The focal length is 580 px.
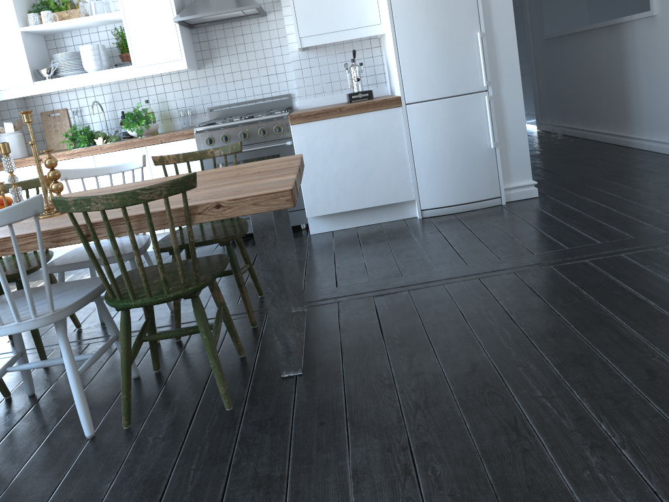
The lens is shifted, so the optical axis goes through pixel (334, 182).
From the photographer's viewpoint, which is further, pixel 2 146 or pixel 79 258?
pixel 79 258

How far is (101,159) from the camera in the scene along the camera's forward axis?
431 cm

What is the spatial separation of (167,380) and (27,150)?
3.16 m

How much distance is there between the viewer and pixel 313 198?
406cm

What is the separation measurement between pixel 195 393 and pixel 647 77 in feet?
15.1

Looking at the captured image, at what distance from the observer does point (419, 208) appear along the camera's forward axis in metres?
4.08

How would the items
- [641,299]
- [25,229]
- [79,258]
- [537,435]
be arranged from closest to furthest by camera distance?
[537,435]
[25,229]
[641,299]
[79,258]

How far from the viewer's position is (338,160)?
402 cm

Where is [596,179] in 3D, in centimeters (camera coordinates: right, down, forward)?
(199, -2, 438)

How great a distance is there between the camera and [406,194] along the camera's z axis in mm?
4070

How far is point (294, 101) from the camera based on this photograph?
477cm

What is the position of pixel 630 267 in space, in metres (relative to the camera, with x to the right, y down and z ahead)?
(1.34, 0.38, 2.61)

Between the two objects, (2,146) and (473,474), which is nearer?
(473,474)

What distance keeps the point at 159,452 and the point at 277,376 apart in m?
0.51

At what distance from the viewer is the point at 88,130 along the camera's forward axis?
4399 mm

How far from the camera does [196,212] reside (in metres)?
1.88

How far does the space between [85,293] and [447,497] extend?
54.9 inches

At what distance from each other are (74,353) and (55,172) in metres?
0.89

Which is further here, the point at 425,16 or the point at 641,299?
the point at 425,16

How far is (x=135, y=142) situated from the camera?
14.1ft

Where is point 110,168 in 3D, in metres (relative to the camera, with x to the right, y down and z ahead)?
(-1.17, -0.07, 3.00)

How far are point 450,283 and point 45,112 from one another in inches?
145

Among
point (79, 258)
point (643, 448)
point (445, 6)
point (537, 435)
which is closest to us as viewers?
point (643, 448)
